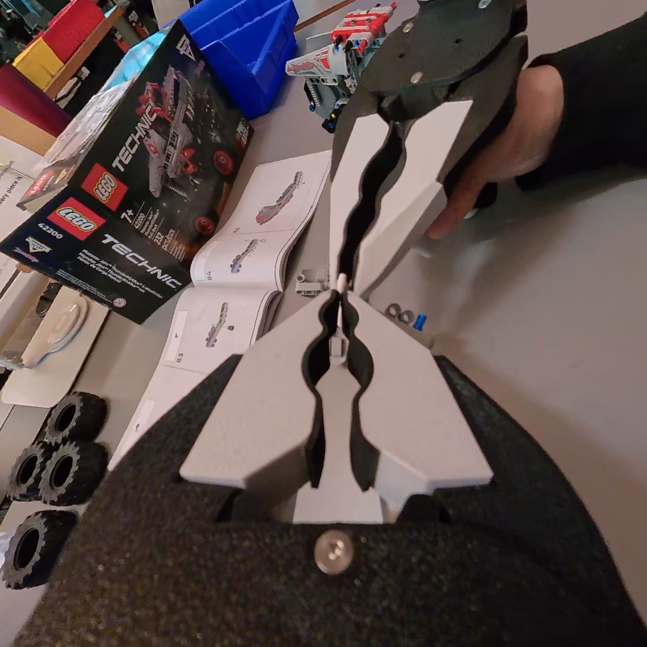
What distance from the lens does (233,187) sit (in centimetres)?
44.7

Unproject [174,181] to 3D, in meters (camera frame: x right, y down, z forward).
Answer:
(-0.162, -0.155, 0.366)

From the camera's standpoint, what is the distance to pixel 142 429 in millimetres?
311

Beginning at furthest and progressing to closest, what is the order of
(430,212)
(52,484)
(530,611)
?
(52,484)
(430,212)
(530,611)

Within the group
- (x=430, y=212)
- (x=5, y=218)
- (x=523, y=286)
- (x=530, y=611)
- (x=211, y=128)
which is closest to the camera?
(x=530, y=611)

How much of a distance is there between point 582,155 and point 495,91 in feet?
0.34

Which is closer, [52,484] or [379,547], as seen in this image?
[379,547]

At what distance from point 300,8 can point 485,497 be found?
0.86m

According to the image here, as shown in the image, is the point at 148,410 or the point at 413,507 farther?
the point at 148,410

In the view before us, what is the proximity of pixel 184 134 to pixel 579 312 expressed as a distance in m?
0.42

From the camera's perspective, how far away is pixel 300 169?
0.39m

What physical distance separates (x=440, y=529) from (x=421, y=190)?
0.432 feet

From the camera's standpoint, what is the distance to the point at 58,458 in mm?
312

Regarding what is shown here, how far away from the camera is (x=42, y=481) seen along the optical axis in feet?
1.00

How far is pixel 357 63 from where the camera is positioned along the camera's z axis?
325 millimetres

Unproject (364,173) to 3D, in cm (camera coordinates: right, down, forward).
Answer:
(2.2, -7.6, 16.6)

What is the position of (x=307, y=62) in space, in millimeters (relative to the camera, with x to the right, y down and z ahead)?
(-15, -260, 330)

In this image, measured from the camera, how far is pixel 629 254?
0.617 ft

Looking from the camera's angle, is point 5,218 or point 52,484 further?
point 5,218

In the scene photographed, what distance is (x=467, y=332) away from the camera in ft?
0.70

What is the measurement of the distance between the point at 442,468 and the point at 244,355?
6.1cm

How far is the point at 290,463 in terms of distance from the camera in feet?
0.22
